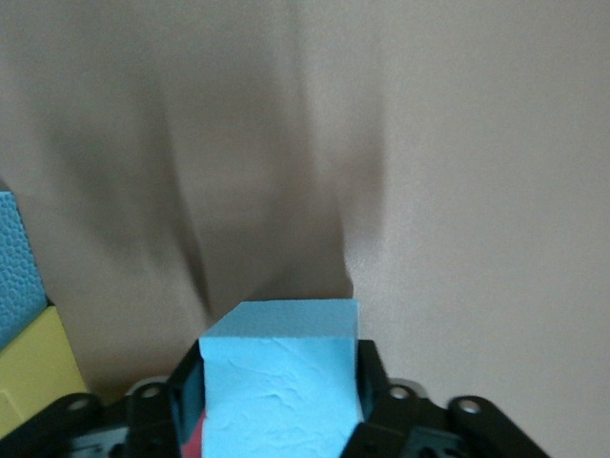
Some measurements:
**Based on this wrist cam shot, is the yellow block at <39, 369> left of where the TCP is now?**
yes

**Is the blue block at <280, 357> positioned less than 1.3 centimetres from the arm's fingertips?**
no

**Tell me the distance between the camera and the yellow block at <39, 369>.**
about 17.1 centimetres

